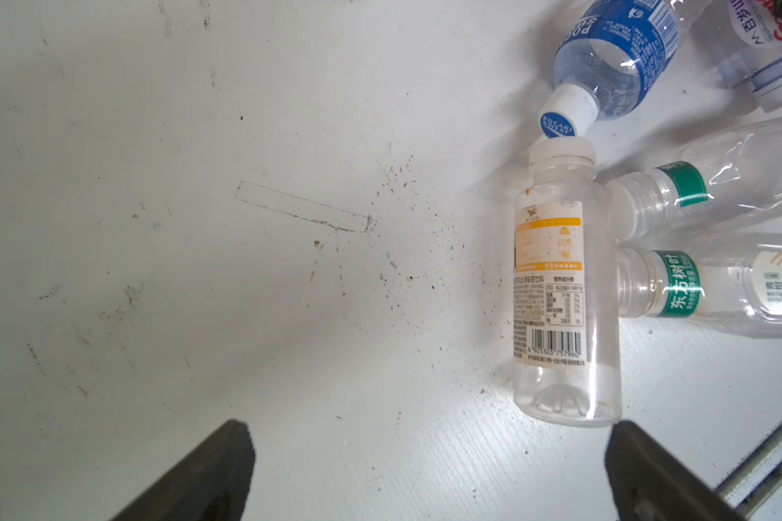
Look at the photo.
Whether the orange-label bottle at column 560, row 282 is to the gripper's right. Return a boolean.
True

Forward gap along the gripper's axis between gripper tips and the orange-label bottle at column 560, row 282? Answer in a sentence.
To be level with the orange-label bottle at column 560, row 282, the gripper must still advance 10.0 cm.

